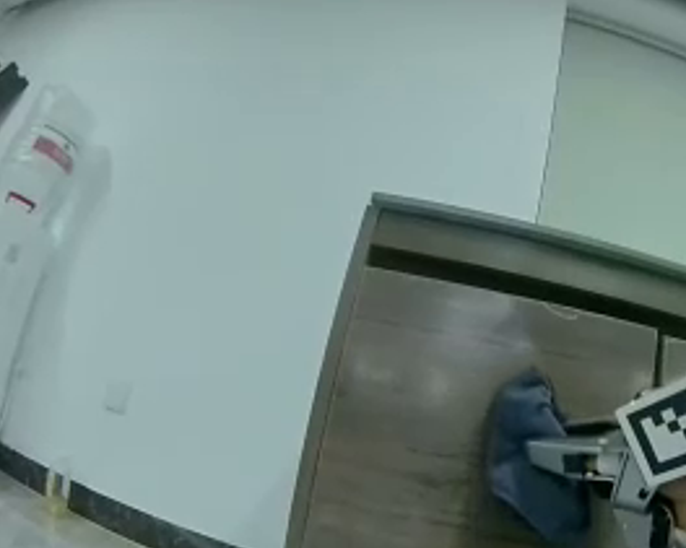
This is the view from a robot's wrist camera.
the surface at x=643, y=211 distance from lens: 1.12 m.
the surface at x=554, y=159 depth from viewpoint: 1.28 m.
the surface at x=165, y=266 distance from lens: 1.21 m.
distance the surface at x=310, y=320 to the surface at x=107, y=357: 0.65 m.
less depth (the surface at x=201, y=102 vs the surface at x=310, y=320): The surface at x=310, y=320.
